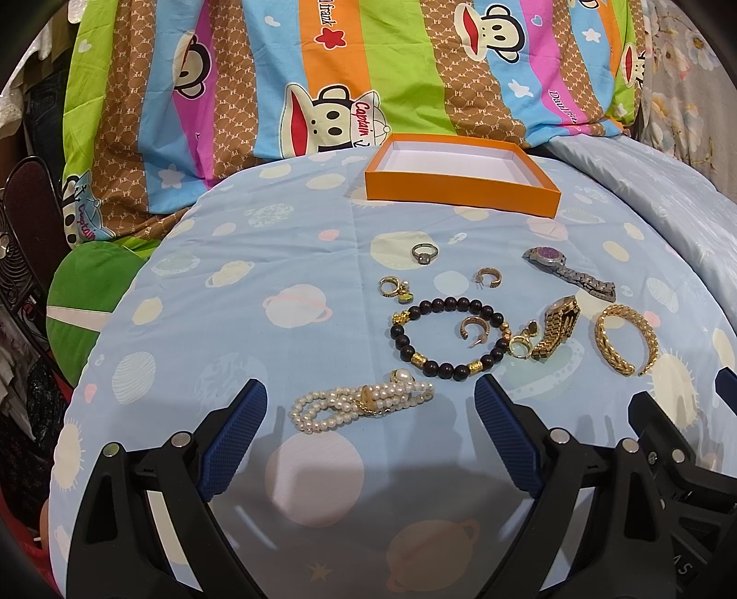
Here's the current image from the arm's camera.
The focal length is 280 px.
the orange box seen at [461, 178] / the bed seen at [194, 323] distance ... 26.6 centimeters
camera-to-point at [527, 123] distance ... 42.5 centimeters
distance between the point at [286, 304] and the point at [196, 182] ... 53.2 centimeters
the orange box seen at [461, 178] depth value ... 24.6 centimeters
